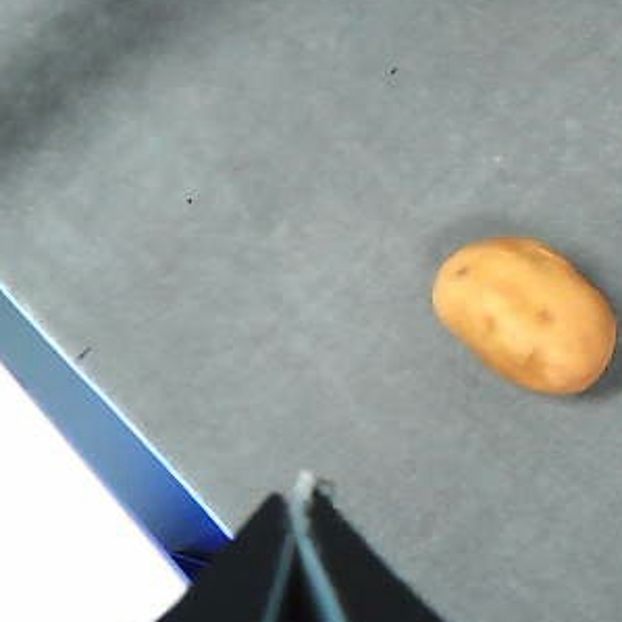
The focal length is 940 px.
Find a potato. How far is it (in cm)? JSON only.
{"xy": [523, 317], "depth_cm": 42.6}
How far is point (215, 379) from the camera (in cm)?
50.4
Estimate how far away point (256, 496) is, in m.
0.475
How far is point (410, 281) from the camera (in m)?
0.503
